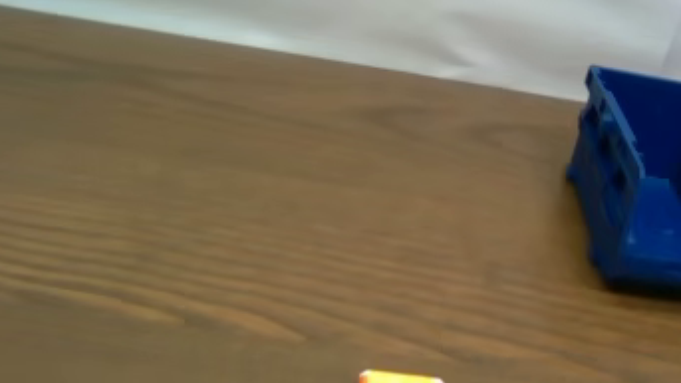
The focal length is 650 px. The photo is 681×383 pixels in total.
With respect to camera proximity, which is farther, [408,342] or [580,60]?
[580,60]

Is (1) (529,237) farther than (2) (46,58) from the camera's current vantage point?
No

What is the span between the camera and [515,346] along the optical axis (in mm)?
323

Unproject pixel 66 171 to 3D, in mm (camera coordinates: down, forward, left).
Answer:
(-12, 422, 167)

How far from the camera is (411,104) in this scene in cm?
54.4

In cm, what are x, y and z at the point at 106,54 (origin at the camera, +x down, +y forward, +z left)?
(-11.4, 56.5, 19.1)

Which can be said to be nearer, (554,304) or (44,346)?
(44,346)

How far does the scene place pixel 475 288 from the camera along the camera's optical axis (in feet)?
1.171

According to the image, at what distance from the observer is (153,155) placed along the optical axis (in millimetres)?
444

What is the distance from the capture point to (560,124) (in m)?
0.544

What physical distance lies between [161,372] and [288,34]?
37.1 centimetres

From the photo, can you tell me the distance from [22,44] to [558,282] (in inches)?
18.40

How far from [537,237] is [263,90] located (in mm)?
256

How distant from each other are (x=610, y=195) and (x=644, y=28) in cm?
24.0

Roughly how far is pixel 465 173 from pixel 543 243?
8.7 cm

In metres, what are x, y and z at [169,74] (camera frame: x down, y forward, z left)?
(-0.095, 0.545, 0.135)

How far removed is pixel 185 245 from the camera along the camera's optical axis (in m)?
0.372

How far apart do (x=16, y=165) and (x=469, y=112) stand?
0.336 metres

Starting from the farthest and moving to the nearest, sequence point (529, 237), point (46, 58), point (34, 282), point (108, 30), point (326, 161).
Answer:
point (108, 30)
point (46, 58)
point (326, 161)
point (529, 237)
point (34, 282)

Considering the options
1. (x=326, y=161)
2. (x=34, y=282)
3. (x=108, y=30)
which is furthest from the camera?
(x=108, y=30)

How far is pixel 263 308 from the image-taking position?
33.5cm

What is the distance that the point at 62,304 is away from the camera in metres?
0.328

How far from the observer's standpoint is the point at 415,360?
0.312 m
